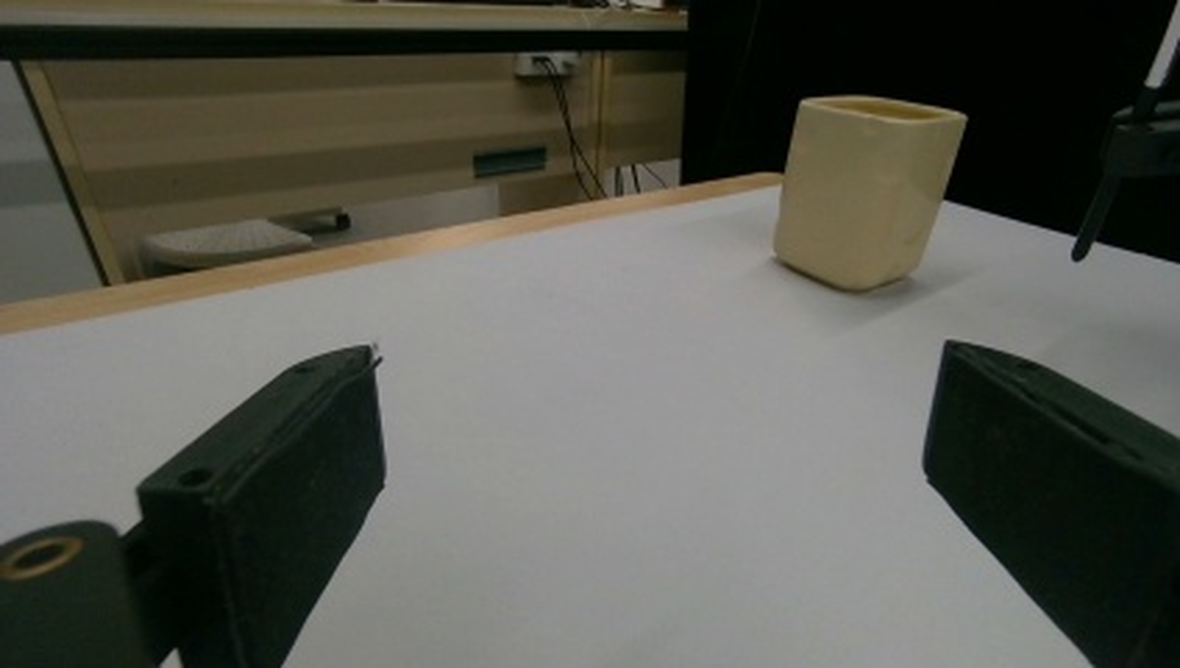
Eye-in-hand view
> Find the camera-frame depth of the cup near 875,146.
Looks like 0.346 m.
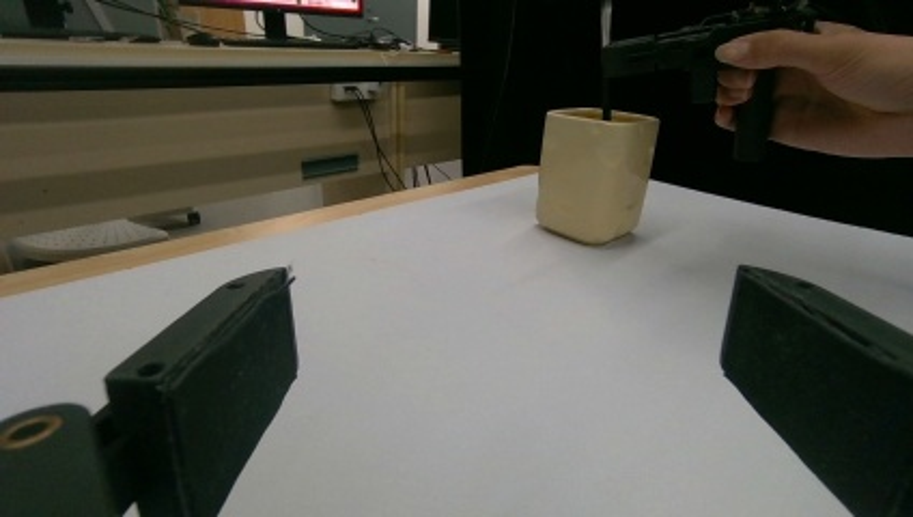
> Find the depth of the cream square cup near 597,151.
Looks like 0.385 m.
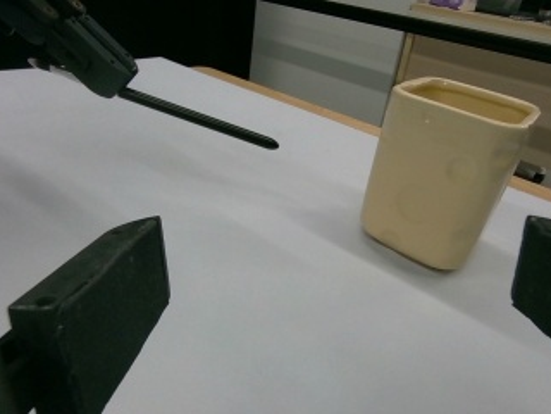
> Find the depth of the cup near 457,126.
Looks like 0.207 m.
